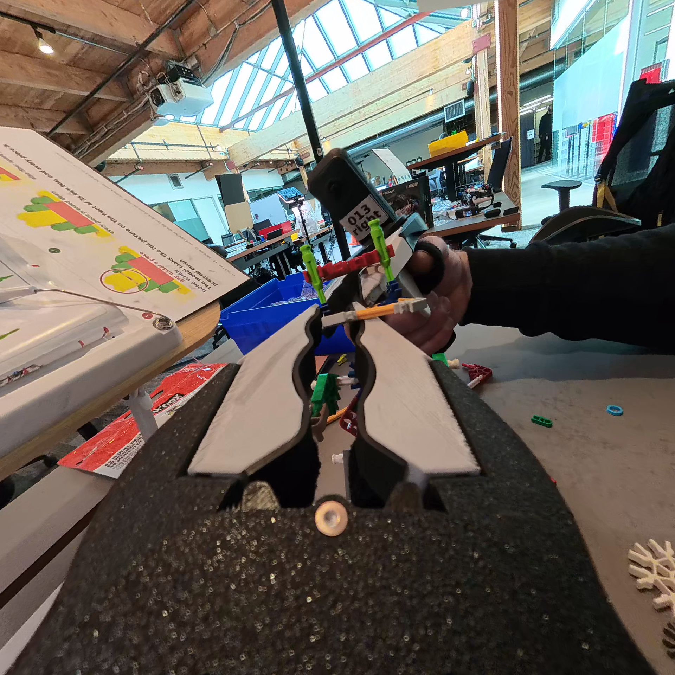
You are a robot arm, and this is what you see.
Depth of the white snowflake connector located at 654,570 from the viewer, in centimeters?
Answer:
That's 14.6 cm.
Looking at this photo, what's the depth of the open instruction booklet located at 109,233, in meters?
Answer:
I'd say 0.247 m.
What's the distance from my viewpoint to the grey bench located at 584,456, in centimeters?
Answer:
Roughly 21.0 cm.
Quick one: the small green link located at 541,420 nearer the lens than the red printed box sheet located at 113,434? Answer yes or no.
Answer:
Yes
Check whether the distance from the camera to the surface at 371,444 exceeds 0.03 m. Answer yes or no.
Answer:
Yes
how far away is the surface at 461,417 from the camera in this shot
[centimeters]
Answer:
That's 7.5 cm.
